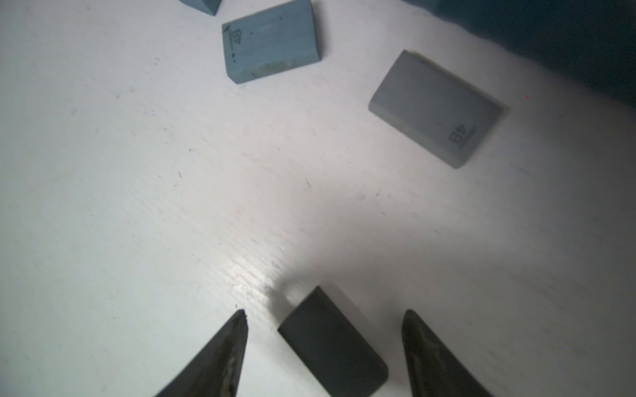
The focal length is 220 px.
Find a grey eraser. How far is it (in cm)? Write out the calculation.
Position in the image: (438, 110)
Opposite edges: (386, 75), (482, 140)
Span in the image = √((482 − 386)² + (140 − 75)²) = 116 px
Physical span ≈ 4.3 cm
Depth = focal length × physical span ÷ span in the image = 220 × 4.3 ÷ 116 = 8.2 cm
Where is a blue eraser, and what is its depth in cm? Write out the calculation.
Position in the image: (270, 43)
Opposite edges: (224, 53), (315, 28)
Span in the image = √((315 − 224)² + (53 − 28)²) = 94 px
Physical span ≈ 4.3 cm
Depth = focal length × physical span ÷ span in the image = 220 × 4.3 ÷ 94 = 10.1 cm
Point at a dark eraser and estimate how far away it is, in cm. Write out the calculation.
Position in the image: (349, 370)
Opposite edges: (309, 369), (356, 330)
Span in the image = √((356 − 309)² + (369 − 330)²) = 61 px
Physical span ≈ 2.6 cm
Depth = focal length × physical span ÷ span in the image = 220 × 2.6 ÷ 61 = 9.4 cm
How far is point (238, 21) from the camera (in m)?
0.102
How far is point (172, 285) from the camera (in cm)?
11.8
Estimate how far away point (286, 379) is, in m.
0.108
